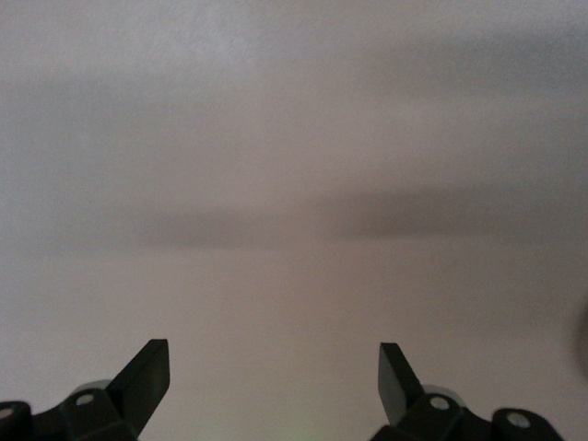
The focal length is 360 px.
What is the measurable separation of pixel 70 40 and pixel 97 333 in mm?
283

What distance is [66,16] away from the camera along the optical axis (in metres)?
0.243

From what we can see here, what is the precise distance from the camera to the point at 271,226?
295mm

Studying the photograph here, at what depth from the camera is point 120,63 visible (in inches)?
9.94

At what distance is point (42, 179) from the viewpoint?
302 millimetres

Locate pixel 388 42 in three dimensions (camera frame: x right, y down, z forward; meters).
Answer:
(0.060, -0.113, 0.226)

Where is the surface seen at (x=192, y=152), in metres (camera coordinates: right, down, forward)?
(-0.078, -0.052, 0.275)

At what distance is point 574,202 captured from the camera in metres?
0.257

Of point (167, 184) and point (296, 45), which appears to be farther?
point (167, 184)

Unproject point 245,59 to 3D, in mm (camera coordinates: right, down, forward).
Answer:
(-33, -108, 241)

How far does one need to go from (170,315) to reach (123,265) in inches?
2.65

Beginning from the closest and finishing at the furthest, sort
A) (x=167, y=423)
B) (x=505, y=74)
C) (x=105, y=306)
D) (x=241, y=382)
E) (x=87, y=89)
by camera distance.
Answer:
(x=505, y=74) < (x=87, y=89) < (x=105, y=306) < (x=241, y=382) < (x=167, y=423)

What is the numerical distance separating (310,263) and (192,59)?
0.593 feet

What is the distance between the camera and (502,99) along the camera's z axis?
233 mm

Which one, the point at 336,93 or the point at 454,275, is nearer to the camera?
the point at 336,93

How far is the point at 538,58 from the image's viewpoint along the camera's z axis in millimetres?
220

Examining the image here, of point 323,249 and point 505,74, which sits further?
point 323,249

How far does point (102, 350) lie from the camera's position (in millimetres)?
389

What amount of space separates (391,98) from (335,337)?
22.1cm

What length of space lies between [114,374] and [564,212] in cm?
46.7

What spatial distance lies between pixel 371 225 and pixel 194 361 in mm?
242

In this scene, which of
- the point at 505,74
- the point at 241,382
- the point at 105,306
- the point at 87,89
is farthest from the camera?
the point at 241,382

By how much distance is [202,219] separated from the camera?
0.984 ft
